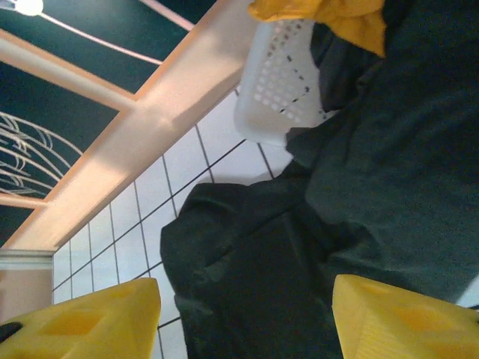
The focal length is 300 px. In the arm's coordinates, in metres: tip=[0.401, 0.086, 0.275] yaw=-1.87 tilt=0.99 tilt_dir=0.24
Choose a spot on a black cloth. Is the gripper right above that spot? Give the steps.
Black cloth: at (375, 200)
Where the gripper would land: (410, 284)
Gap right in the image ≈ 0.008 m, ignoring height (the point only appears left of the landing spot because of the viewpoint)
Gap up in the image ≈ 0.059 m
Image right, in the arm's axes = (cos(yaw), sin(yaw)) = (cos(-1.87), sin(-1.87)) = (-0.295, -0.956)
Image up, in the arm's axes = (-sin(yaw), cos(yaw)) = (0.956, -0.295)
Move = gap right · image right + gap up · image up = 0.008 · (-0.295, -0.956) + 0.059 · (0.956, -0.295) = (0.054, -0.025) m
Target = tip + move = (0.401, 0.086) + (0.054, -0.025) = (0.455, 0.061) m
Distance to move = √(0.054² + (-0.025)²) = 0.060 m
Lined up (within 0.02 m)? 0.060 ≥ 0.02, so no
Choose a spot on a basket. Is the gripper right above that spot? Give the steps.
Basket: at (278, 100)
Where the gripper would land: (410, 284)
Gap right in the image ≈ -0.095 m
Gap up in the image ≈ 0.217 m
Image right, in the arm's axes = (cos(yaw), sin(yaw)) = (cos(-1.87), sin(-1.87)) = (-0.295, -0.956)
Image up, in the arm's axes = (-sin(yaw), cos(yaw)) = (0.956, -0.295)
Move = gap right · image right + gap up · image up = -0.095 · (-0.295, -0.956) + 0.217 · (0.956, -0.295) = (0.235, 0.027) m
Target = tip + move = (0.401, 0.086) + (0.235, 0.027) = (0.636, 0.113) m
Distance to move = √(0.235² + 0.027²) = 0.237 m
Lined up (within 0.02 m)? 0.237 ≥ 0.02, so no
